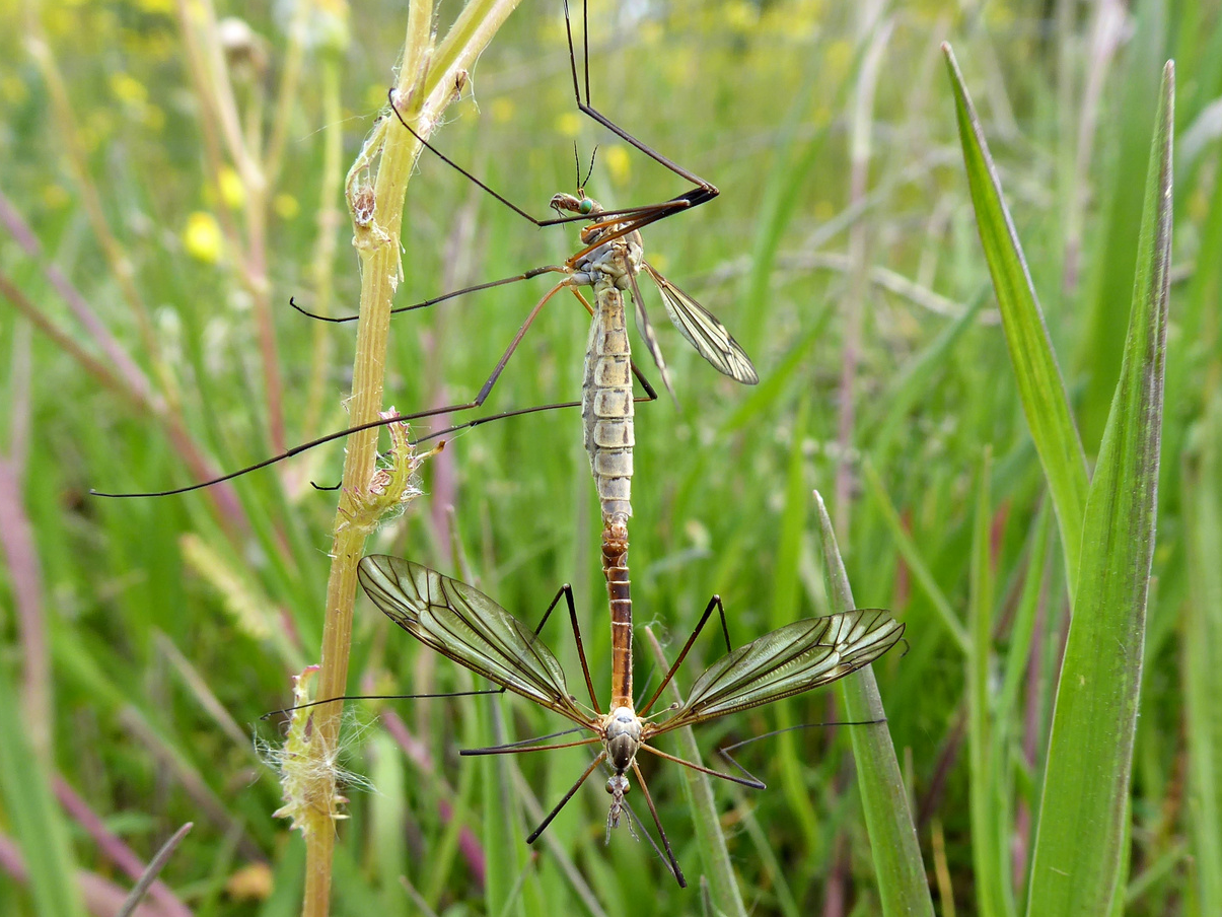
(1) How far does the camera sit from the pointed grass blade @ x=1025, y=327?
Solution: Somewhere near 10.2 cm.
